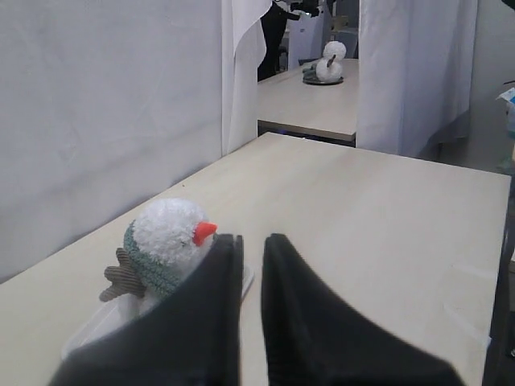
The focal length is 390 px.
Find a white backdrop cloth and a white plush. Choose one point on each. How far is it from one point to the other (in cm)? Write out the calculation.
White backdrop cloth: pixel (401, 26), depth ~ 105.0 cm
White plush: pixel (335, 47), depth ~ 200.2 cm
Gap across the image ~ 25.0 cm
Depth gap = 200.2 - 105.0 = 95.2 cm
Straight-line distance = sqrt(gap across the image**2 + depth gap**2) = sqrt(25.0**2 + 95.2**2) = 98.4 cm
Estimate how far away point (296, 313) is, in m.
0.073
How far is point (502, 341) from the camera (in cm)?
53.9
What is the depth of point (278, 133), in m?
1.415
